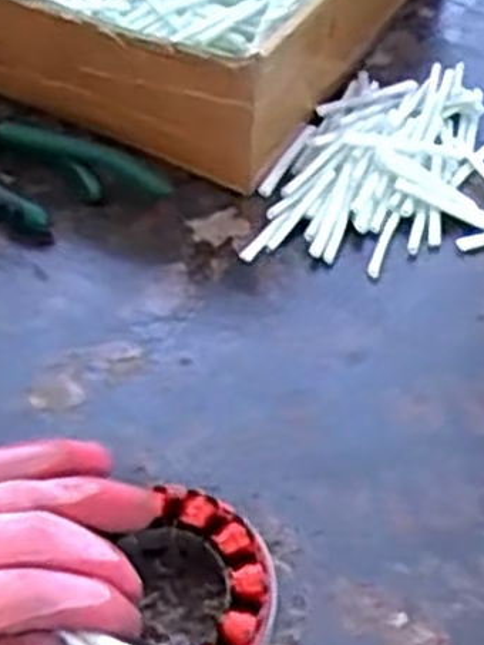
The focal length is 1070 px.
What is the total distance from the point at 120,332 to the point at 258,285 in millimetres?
74

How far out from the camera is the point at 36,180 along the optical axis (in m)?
0.58

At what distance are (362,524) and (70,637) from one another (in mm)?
133

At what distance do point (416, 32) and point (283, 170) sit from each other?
6.95 inches

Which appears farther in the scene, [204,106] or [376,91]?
[376,91]

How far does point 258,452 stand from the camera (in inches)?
18.80

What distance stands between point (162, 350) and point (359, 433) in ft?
0.33

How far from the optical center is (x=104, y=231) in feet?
1.84

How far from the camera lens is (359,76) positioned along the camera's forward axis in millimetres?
633

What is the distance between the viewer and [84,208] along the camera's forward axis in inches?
22.35

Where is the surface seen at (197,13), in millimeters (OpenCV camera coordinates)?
(-26, -182, 623)

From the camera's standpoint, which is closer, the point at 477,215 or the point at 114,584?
the point at 114,584

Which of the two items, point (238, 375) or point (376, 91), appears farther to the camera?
point (376, 91)

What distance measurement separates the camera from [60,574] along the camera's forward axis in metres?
0.38

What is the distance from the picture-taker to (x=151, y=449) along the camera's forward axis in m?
0.48

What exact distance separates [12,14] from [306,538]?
1.014ft

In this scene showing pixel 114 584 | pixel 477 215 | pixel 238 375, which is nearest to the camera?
pixel 114 584

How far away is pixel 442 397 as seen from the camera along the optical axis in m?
0.50

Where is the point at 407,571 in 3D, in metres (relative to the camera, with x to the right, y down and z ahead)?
(0.068, 0.102, 0.442)

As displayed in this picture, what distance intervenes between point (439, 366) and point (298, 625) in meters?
0.14

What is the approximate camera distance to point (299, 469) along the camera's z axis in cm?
47.3

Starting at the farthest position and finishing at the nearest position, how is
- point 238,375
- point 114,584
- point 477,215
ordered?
point 477,215 > point 238,375 > point 114,584

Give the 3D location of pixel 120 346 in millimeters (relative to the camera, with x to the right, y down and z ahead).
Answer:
(-57, 11, 512)
